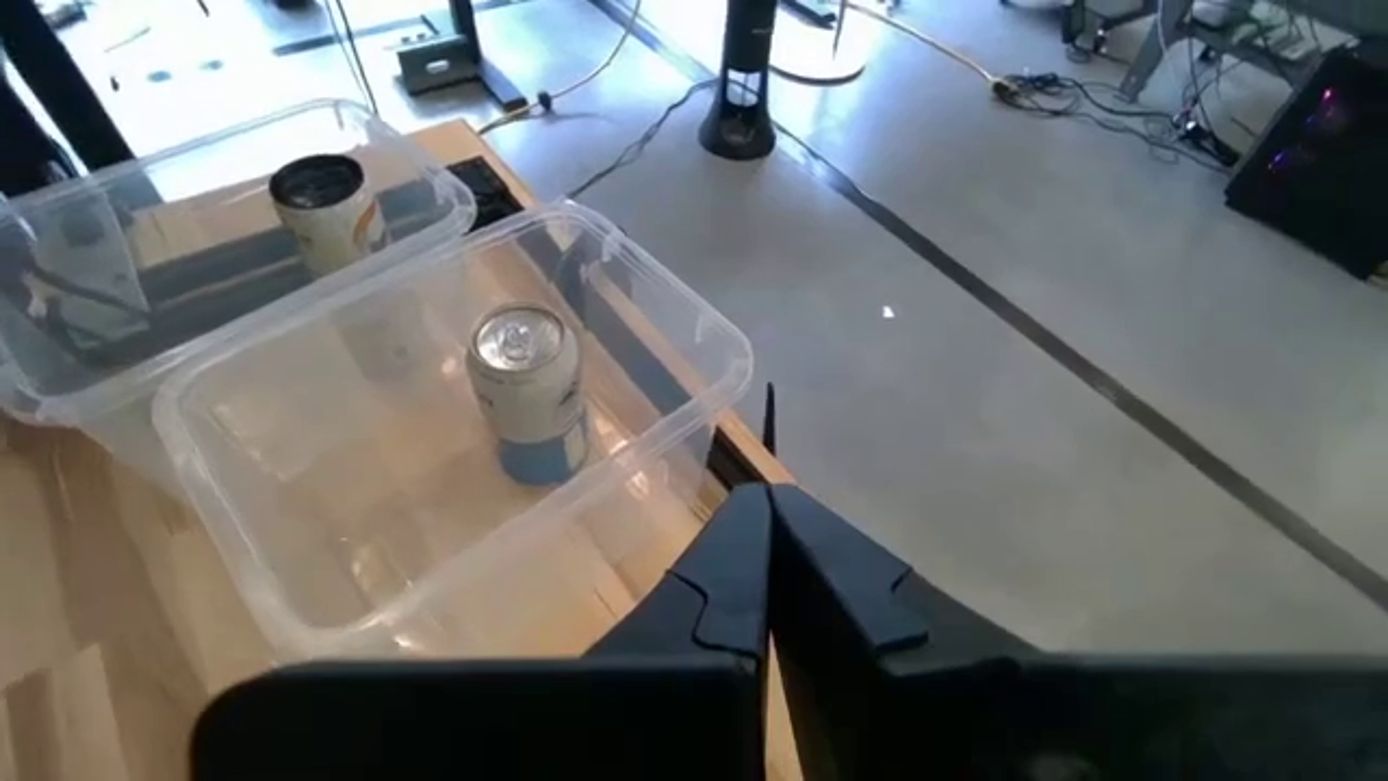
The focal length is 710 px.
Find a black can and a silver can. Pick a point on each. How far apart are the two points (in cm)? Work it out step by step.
Black can: pixel (322, 207), depth ~ 42.6 cm
Silver can: pixel (528, 391), depth ~ 40.6 cm
Difference across the image ~ 17.3 cm
Depth difference = 42.6 - 40.6 = 2.0 cm
Straight-line distance = sqrt(difference across the image**2 + depth difference**2) = sqrt(17.3**2 + 2.0**2) = 17.4 cm
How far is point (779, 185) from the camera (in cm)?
214.4
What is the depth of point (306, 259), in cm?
45.1
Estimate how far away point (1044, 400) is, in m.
1.669
